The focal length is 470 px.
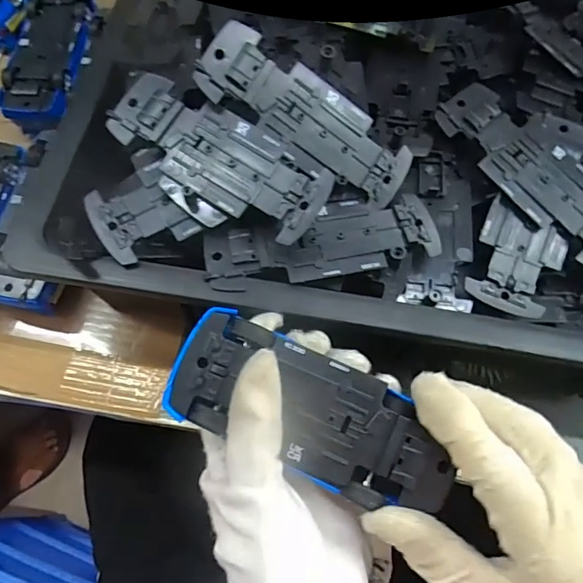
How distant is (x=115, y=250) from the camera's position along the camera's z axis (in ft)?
0.805

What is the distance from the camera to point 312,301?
246 mm

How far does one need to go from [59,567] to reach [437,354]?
58.0 centimetres

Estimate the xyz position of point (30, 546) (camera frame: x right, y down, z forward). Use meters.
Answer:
(-0.352, 0.344, 0.633)

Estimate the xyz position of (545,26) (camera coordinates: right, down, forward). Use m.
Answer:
(0.187, -0.195, 0.345)

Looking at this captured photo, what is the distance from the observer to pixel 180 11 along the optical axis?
31.7cm

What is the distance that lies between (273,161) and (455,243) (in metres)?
0.116

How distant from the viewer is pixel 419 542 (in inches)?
7.53

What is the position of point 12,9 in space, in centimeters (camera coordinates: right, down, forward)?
(-24.6, -24.9, 41.5)

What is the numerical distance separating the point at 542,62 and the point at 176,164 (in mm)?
274

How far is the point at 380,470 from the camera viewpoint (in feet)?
0.660

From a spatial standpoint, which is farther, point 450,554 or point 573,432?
point 573,432

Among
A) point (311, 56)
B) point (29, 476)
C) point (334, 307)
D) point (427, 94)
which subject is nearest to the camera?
point (334, 307)

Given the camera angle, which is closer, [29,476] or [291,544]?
[291,544]

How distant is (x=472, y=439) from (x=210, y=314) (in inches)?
4.73

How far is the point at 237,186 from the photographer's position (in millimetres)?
249

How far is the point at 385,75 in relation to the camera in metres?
0.315

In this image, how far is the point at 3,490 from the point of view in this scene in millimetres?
884

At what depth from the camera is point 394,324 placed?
24.0 centimetres

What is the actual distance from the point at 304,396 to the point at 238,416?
31 mm

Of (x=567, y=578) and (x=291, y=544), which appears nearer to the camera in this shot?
(x=567, y=578)

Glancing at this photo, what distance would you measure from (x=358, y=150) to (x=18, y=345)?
0.263 meters

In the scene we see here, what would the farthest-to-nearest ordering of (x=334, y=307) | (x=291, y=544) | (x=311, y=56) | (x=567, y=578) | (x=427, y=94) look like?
(x=427, y=94)
(x=311, y=56)
(x=334, y=307)
(x=291, y=544)
(x=567, y=578)
